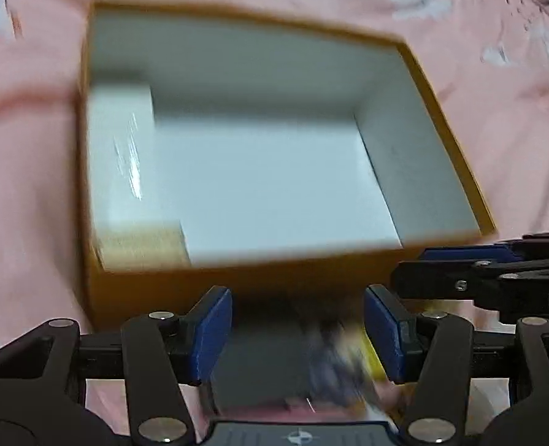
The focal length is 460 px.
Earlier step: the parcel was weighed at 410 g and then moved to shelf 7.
Q: Find the real distance, not the image one, between pixel x=162, y=430 and the open orange cardboard box seen at x=297, y=275. (in cm) No need to be exact.
A: 22
Q: Now determine: the open orange cardboard box seen at x=297, y=275 or pixel x=312, y=301, which is farther from the camera?
A: pixel x=312, y=301
Q: From where the camera stands, is pixel x=162, y=430 or pixel x=294, y=92 closer?
A: pixel x=162, y=430
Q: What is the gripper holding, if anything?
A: Nothing that can be seen.
Q: is pixel x=186, y=352 more distant from the lens than pixel x=55, y=123
Answer yes or no.
A: No
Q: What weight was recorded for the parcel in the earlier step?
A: 410 g
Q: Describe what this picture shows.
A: A black and blue robot gripper is in front of an open box with a pale inside and brownish-orange edges, on a pink patterned surface with some blurry objects in front of the box.
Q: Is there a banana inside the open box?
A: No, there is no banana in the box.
